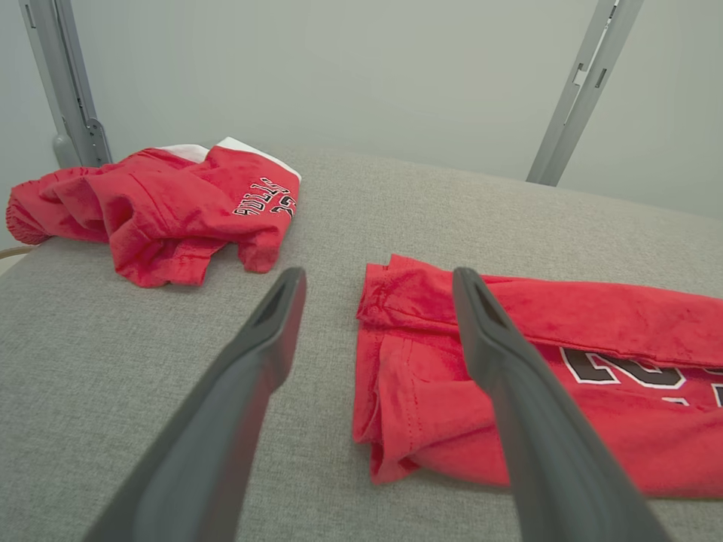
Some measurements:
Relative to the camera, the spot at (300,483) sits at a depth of 184 mm.
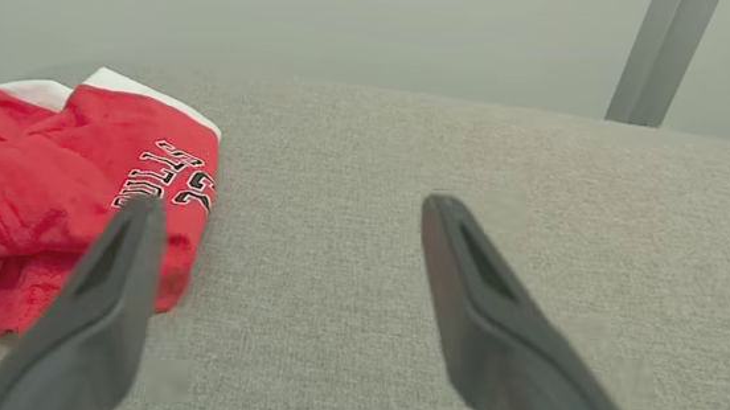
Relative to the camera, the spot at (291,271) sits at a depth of 313 mm.
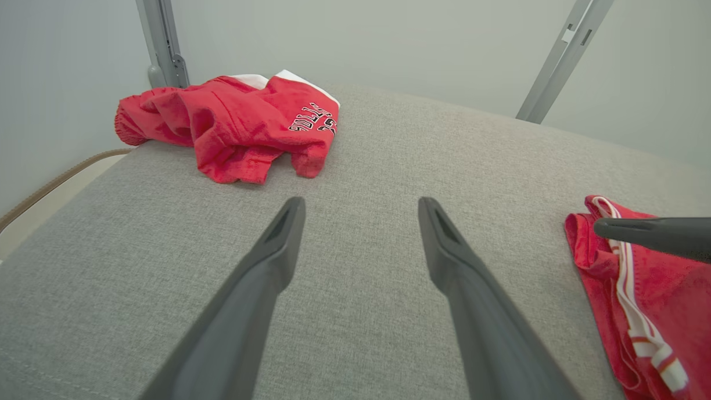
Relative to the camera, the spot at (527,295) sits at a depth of 212 mm.
